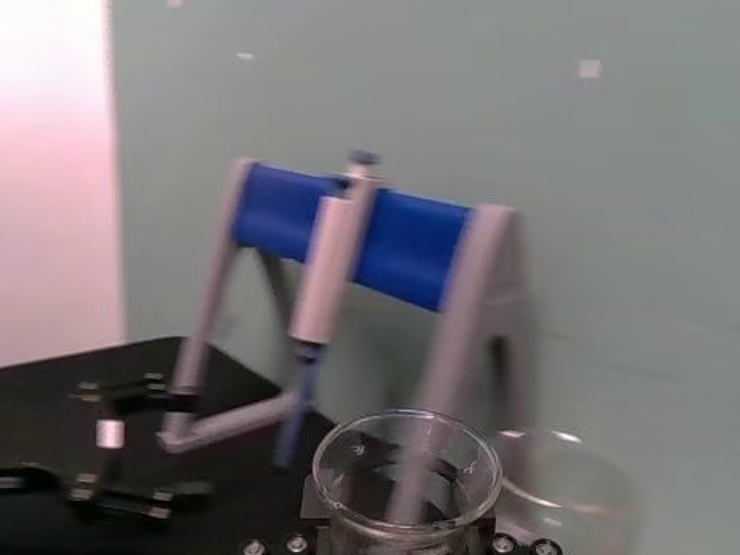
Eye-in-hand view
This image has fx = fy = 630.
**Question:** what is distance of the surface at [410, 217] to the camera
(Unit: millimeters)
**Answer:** 416 mm or so.

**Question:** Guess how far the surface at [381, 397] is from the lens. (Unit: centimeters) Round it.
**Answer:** The surface at [381, 397] sits about 60 cm away.

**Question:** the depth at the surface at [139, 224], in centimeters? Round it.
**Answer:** The camera is 98 cm from the surface at [139, 224].

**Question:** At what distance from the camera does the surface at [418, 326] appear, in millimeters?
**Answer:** Estimated at 555 mm.

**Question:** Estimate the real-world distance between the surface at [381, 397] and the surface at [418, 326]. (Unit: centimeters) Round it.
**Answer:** The distance is about 9 cm.

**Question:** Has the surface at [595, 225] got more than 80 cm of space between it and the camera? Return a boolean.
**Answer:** false

